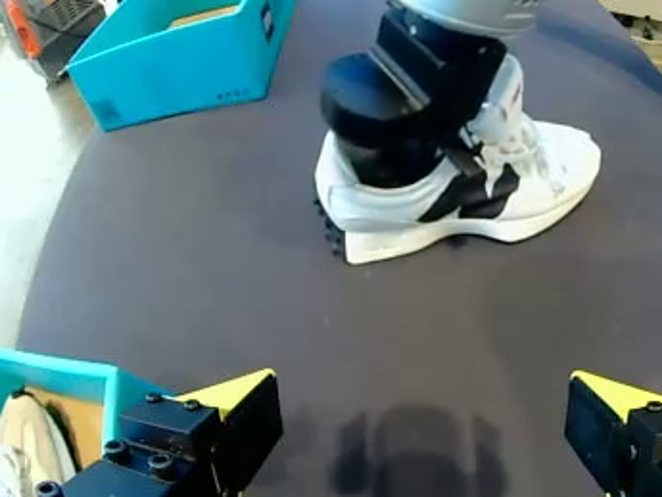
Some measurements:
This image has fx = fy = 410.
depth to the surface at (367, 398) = 318 millimetres.
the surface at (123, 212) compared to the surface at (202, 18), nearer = The surface at (123, 212).
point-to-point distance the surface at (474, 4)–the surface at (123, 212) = 472 millimetres.
